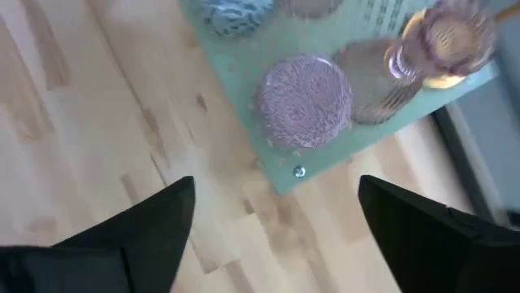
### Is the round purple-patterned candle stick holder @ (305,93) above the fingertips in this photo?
yes

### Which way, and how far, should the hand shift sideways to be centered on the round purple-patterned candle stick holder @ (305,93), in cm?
right by 1.8

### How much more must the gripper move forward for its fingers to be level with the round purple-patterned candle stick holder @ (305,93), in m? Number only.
0.070

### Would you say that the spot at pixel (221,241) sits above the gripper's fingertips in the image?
no

